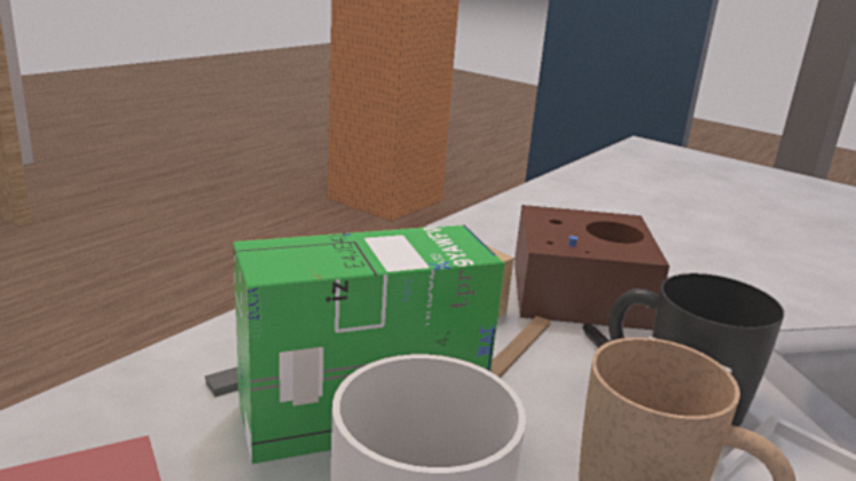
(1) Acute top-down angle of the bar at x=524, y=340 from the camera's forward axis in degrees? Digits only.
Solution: 29
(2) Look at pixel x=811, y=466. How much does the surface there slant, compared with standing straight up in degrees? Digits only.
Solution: 90
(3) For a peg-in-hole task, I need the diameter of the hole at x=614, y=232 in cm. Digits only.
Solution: 5
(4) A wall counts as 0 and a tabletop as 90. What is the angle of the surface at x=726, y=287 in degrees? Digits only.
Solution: 1
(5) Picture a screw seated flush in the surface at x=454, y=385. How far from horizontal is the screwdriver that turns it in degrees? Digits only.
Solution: 0
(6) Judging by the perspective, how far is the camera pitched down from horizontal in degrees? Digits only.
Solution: 23
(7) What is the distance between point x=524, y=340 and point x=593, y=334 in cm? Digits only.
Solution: 5
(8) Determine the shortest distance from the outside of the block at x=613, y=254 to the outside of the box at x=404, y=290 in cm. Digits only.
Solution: 10
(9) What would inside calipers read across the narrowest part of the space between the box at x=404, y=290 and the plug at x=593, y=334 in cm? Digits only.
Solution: 12
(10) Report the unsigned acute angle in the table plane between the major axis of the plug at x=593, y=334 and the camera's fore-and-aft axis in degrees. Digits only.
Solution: 20
